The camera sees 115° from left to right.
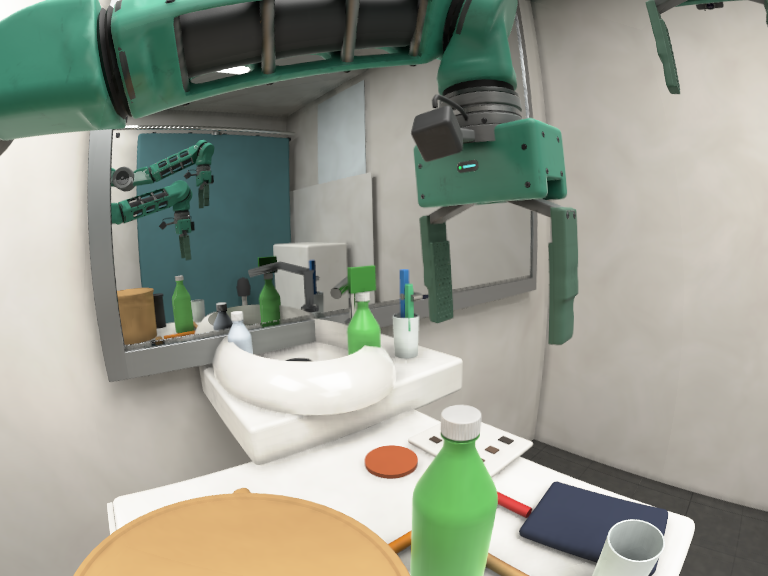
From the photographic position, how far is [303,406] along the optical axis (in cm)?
58.3

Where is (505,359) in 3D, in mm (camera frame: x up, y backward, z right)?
(-326, -1662, 555)

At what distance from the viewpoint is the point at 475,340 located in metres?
1.493

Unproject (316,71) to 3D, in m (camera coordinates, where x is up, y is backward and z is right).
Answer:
(0.132, -0.205, -0.041)

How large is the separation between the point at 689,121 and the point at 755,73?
0.418 metres

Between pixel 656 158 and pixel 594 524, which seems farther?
pixel 656 158

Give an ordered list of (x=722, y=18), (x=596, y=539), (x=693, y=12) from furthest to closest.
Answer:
1. (x=693, y=12)
2. (x=722, y=18)
3. (x=596, y=539)

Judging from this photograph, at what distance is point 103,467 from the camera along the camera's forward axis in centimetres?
67.2

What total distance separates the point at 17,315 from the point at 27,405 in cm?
20.4

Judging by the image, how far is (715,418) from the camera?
3.891 feet

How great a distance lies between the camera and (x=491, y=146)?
0.238 meters

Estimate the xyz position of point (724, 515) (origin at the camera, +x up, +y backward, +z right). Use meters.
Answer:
(-1.033, -1.010, 1.545)

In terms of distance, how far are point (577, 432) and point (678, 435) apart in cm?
57.3

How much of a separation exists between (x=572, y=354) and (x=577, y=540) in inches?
64.55

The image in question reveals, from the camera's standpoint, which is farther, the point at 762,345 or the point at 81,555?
the point at 762,345

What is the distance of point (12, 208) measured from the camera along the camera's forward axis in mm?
511

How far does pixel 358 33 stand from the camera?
203 millimetres

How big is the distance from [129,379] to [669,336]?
1.978m

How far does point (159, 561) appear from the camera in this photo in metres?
0.160

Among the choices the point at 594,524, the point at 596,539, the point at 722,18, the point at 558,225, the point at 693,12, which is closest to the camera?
the point at 558,225

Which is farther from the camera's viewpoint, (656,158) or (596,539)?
(656,158)

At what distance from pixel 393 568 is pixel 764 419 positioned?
1877 millimetres

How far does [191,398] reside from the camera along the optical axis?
819 millimetres
